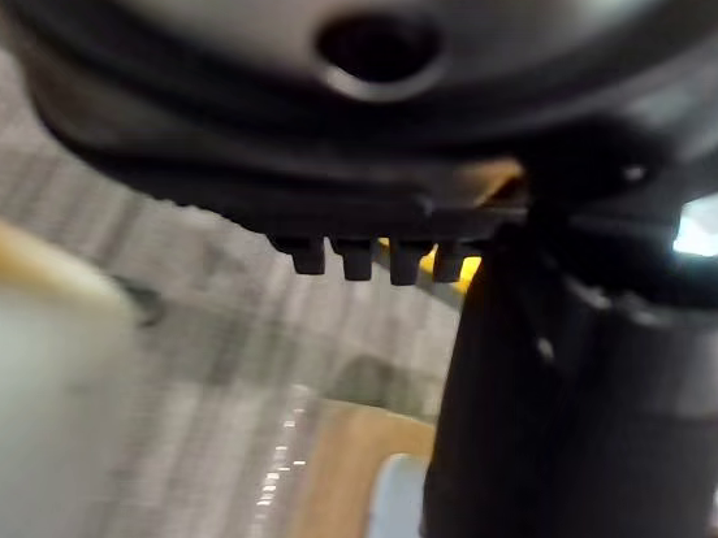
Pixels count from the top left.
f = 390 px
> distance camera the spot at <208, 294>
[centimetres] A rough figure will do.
About 65 centimetres
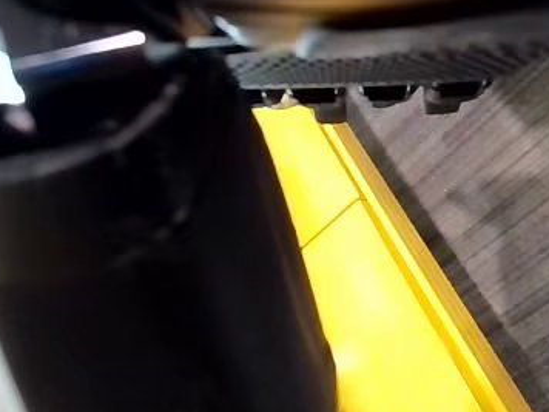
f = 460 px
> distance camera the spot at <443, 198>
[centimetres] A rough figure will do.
About 66 centimetres
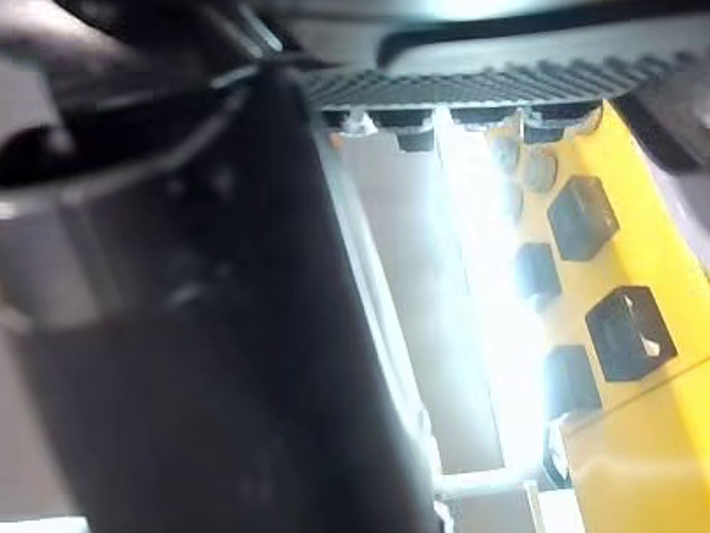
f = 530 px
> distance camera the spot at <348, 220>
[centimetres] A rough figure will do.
About 6 centimetres
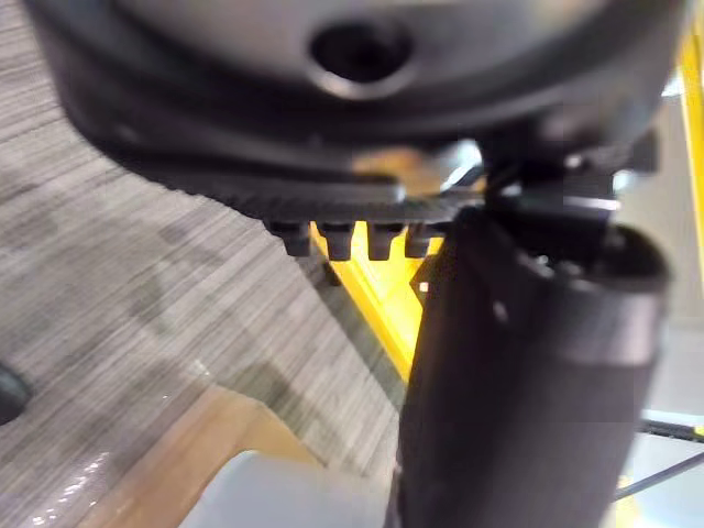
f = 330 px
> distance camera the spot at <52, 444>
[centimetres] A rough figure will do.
About 48 centimetres
